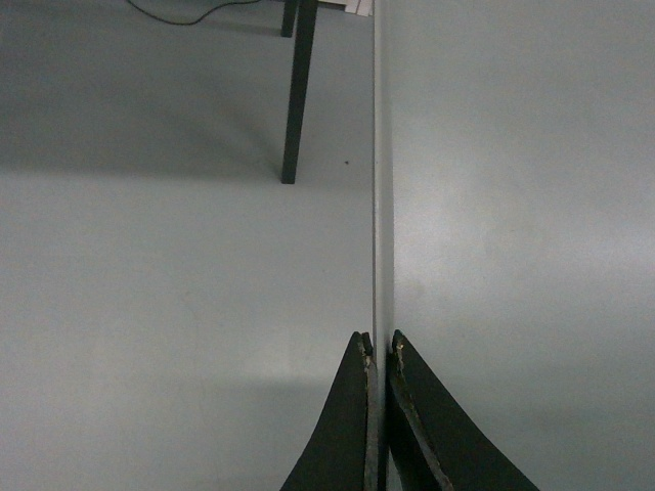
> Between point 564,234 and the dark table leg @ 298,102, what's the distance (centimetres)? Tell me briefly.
As the crow flies, point 564,234 to the dark table leg @ 298,102 is 88.9 centimetres.
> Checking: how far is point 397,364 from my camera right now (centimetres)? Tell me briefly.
Point 397,364 appears at a camera distance of 8.3 centimetres.
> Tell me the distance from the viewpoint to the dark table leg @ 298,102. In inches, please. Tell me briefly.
The distance between the lens and the dark table leg @ 298,102 is 36.7 inches.
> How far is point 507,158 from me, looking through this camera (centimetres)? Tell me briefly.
In camera coordinates, point 507,158 has a depth of 13.1 centimetres.
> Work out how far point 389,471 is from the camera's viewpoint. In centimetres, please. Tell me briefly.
Along the camera's viewing axis, point 389,471 is 9.1 centimetres out.
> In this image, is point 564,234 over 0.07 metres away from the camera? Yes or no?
yes
